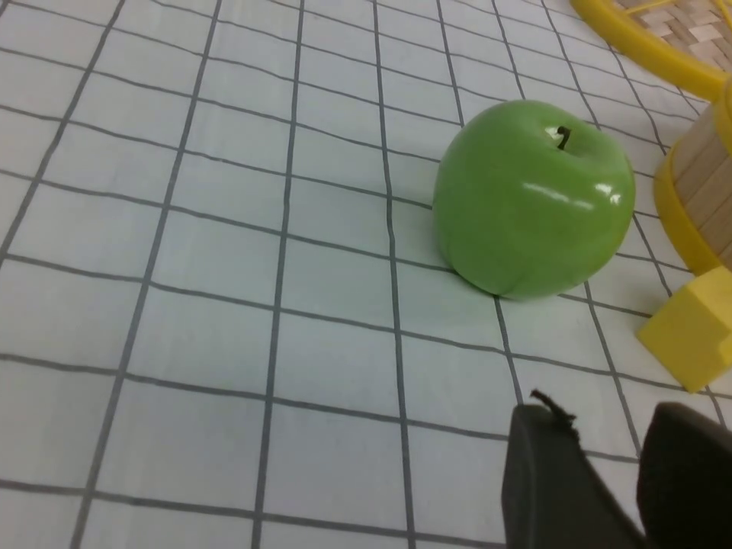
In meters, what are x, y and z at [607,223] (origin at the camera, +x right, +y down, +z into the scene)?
(0.090, -0.019, 0.263)

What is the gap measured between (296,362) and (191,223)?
74 millimetres

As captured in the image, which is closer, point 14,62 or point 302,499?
point 302,499

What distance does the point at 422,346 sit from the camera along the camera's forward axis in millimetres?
266

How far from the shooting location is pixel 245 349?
237 millimetres

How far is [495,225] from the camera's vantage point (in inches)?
10.42

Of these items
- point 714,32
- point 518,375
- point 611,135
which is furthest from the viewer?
point 714,32

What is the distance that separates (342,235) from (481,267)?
6.0 cm

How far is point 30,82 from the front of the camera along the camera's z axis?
11.65 inches

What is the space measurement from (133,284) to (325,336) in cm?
7.1

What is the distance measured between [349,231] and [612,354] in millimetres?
124

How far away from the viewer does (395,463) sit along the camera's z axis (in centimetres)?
22.6

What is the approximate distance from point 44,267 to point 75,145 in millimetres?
68

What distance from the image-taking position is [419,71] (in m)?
0.42

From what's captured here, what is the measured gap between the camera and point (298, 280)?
26.8 centimetres

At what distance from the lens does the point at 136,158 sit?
0.936ft

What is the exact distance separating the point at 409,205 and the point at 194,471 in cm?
16.8

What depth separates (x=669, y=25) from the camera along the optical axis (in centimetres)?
54.1

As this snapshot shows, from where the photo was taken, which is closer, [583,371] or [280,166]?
[583,371]

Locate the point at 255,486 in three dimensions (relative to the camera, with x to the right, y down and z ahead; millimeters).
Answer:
(-33, 64, 205)

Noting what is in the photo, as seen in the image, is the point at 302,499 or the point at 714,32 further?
the point at 714,32

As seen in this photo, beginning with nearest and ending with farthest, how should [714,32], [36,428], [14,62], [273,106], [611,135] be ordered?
[36,428] → [14,62] → [273,106] → [611,135] → [714,32]

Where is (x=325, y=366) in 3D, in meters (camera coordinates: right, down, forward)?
(-0.014, 0.033, 0.244)
